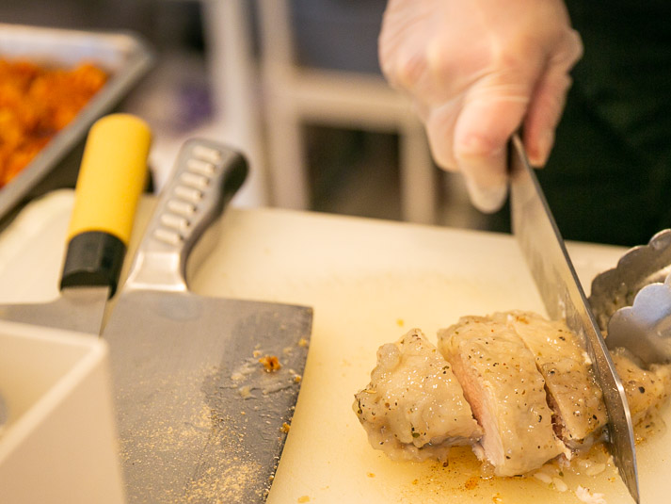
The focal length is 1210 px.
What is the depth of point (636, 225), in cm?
86.6
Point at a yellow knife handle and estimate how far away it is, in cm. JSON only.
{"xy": [105, 201], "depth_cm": 65.1}
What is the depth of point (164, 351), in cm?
58.4
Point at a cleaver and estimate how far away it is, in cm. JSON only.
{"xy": [196, 394], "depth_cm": 56.8}
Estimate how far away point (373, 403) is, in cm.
54.4
